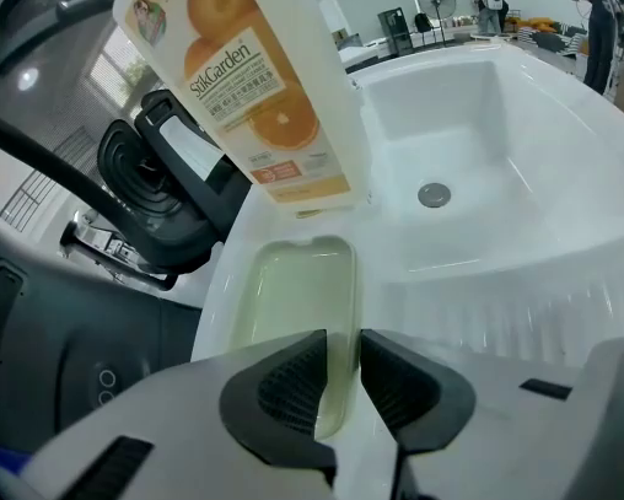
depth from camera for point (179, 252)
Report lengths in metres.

Around 0.427 m

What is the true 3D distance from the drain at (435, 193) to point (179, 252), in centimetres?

Around 57.1 cm

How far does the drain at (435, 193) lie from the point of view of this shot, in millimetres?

Around 261 mm

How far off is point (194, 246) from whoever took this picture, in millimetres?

Around 442 mm

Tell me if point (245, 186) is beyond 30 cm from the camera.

Yep

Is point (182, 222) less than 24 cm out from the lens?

Nope

